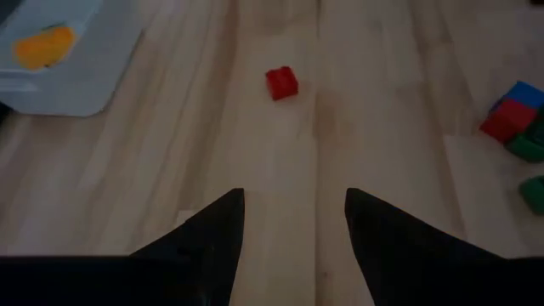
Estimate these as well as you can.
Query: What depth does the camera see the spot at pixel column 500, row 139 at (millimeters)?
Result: 296
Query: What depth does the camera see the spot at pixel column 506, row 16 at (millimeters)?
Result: 397
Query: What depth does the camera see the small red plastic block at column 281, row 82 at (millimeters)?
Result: 325
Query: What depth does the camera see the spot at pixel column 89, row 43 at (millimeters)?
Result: 299
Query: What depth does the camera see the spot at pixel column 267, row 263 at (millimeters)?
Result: 248
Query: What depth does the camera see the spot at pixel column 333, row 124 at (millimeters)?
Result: 318
